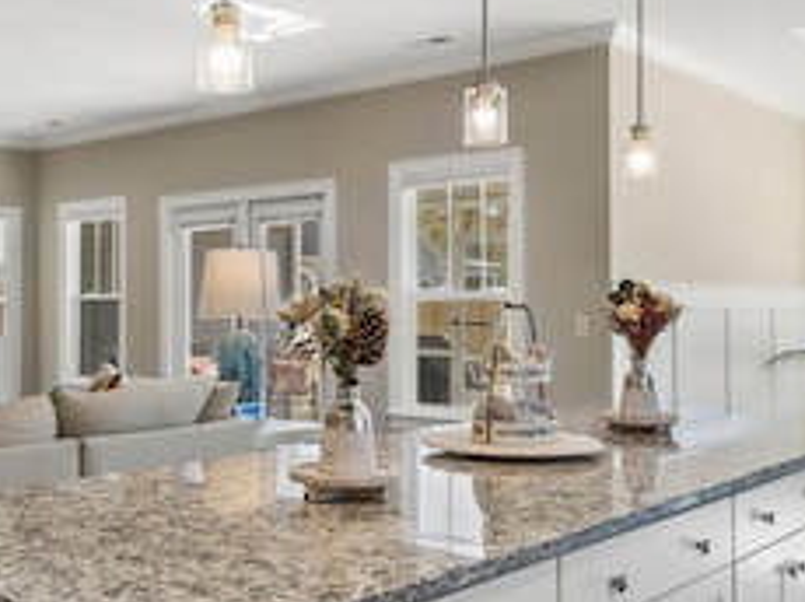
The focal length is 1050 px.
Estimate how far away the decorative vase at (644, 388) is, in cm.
307.8
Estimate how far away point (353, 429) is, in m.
2.096
